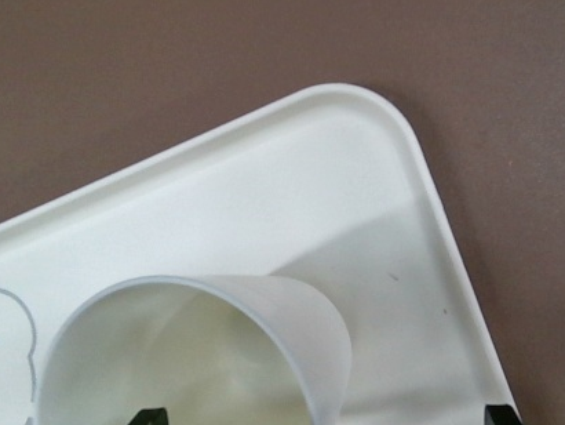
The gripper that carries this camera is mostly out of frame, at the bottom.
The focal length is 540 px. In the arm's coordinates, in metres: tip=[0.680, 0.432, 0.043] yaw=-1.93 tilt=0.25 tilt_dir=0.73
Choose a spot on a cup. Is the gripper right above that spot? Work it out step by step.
Cup: pixel (243, 355)
Going straight down, the gripper lands at: (326, 414)
Offset right in the image ≈ -0.043 m
Offset up in the image ≈ 0.007 m
Image right, in the arm's axes = (cos(yaw), sin(yaw)) = (cos(-1.93), sin(-1.93)) = (-0.352, -0.936)
Image up, in the arm's axes = (-sin(yaw), cos(yaw)) = (0.936, -0.352)
Move = offset right · image right + offset up · image up = -0.043 · (-0.352, -0.936) + 0.007 · (0.936, -0.352) = (0.022, 0.038) m
Target = tip + move = (0.680, 0.432) + (0.022, 0.038) = (0.702, 0.470) m
Distance to move = √(0.022² + 0.038²) = 0.044 m
Lined up (within 0.02 m)? 0.044 ≥ 0.02, so no
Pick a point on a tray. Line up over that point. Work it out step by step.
Tray: pixel (310, 189)
Going straight down, the gripper lands at: (326, 414)
Offset right in the image ≈ -0.017 m
Offset up in the image ≈ 0.072 m
Image right, in the arm's axes = (cos(yaw), sin(yaw)) = (cos(-1.93), sin(-1.93)) = (-0.352, -0.936)
Image up, in the arm's axes = (-sin(yaw), cos(yaw)) = (0.936, -0.352)
Move = offset right · image right + offset up · image up = -0.017 · (-0.352, -0.936) + 0.072 · (0.936, -0.352) = (0.073, -0.009) m
Target = tip + move = (0.680, 0.432) + (0.073, -0.009) = (0.753, 0.423) m
Distance to move = √(0.073² + (-0.009)²) = 0.074 m
Lined up before the move (within 0.02 m)? 0.074 ≥ 0.02, so no
